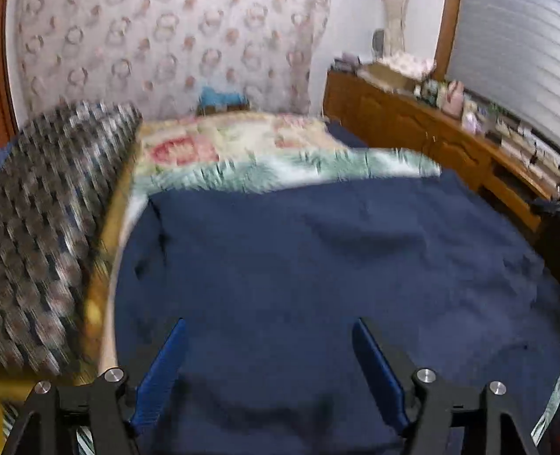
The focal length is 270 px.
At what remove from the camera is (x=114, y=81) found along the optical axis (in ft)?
4.576

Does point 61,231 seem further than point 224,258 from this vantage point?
No

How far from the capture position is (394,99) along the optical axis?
1.459 m

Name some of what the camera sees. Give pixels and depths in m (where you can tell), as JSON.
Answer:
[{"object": "dark patterned folded cloth", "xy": [35, 229]}, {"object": "dark navy garment", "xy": [321, 273], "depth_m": 0.215}]

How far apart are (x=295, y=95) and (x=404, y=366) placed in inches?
86.57

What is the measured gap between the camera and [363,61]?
167.7cm

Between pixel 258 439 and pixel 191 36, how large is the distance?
202.9 cm

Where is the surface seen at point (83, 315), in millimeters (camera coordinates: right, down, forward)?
(-112, 48, 117)

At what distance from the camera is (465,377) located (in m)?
0.155

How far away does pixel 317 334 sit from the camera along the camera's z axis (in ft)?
0.585

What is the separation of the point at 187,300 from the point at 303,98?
7.080 ft

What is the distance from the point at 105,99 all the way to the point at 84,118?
176.1 cm

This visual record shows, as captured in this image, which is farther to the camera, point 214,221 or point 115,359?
point 214,221

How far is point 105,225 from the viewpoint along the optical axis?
0.173 m

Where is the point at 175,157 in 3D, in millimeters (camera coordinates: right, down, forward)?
(-372, -256, 898)

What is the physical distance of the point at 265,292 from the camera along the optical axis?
0.198 meters

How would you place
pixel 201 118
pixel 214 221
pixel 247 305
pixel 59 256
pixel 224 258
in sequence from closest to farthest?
pixel 59 256 < pixel 247 305 < pixel 224 258 < pixel 214 221 < pixel 201 118

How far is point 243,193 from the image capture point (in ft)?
0.948
